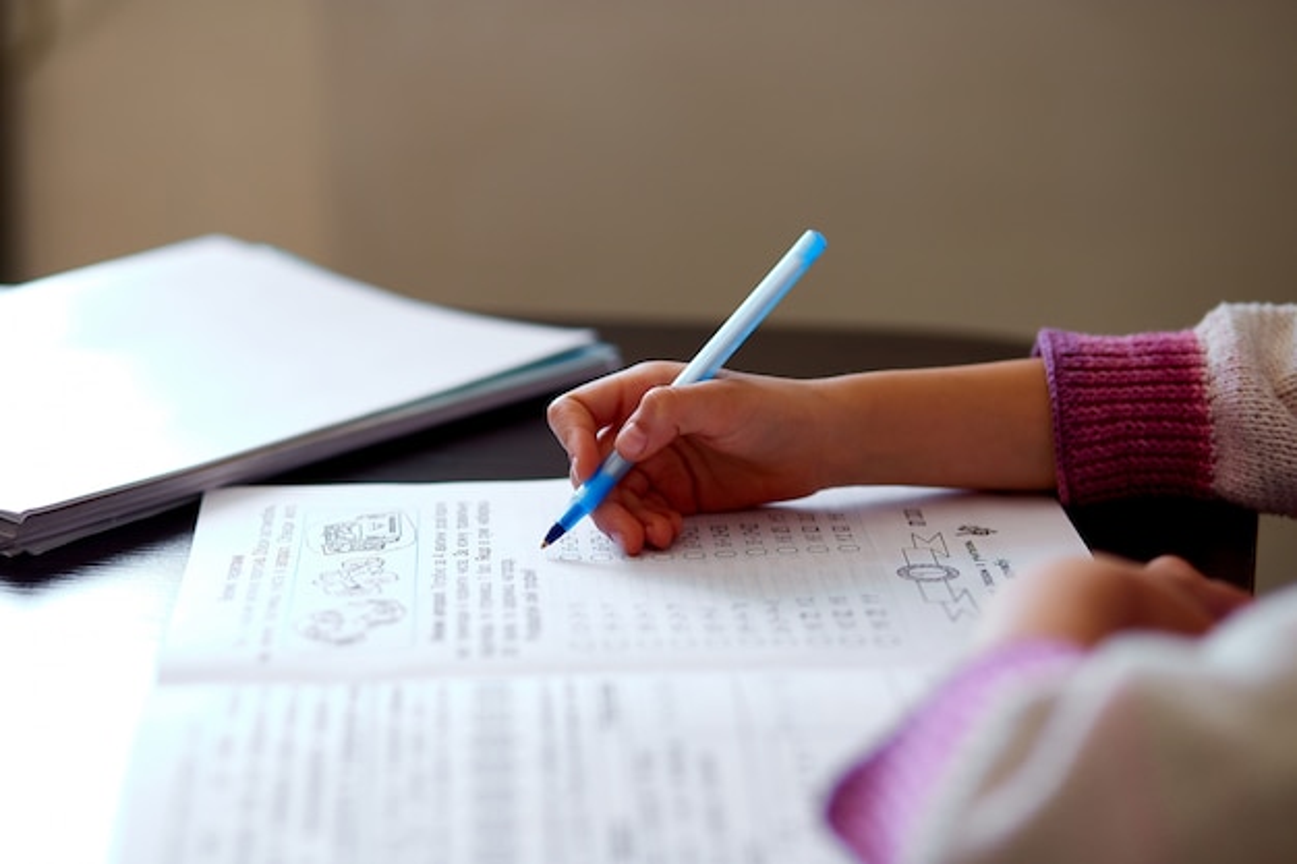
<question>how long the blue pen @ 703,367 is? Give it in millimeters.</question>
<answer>135 mm</answer>
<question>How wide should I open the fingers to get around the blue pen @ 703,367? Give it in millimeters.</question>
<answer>8 mm</answer>
